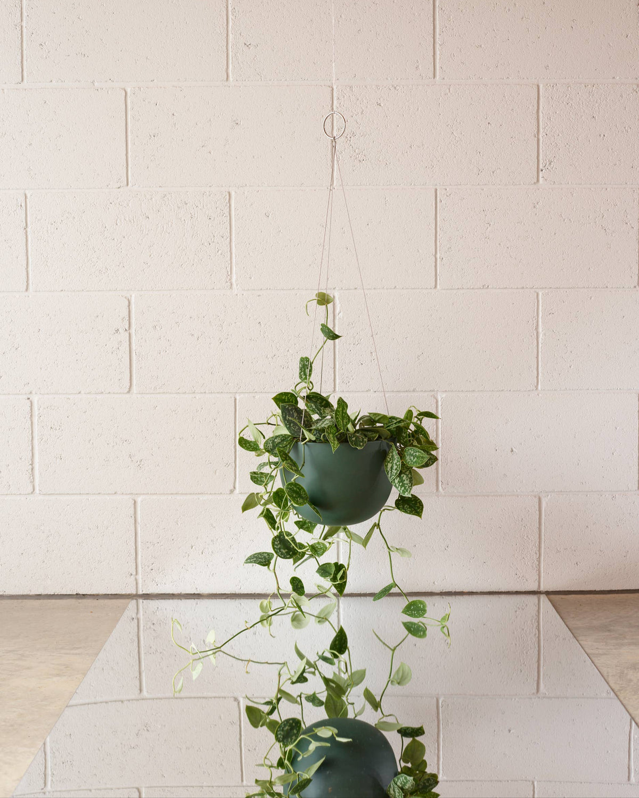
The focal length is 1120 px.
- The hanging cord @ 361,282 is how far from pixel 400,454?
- 0.45 m
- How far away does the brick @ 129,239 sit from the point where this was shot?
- 2.16 m
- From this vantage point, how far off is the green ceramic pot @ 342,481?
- 1.81 m
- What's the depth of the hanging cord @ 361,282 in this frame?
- 2.15 m
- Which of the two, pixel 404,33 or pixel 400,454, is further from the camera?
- Pixel 404,33
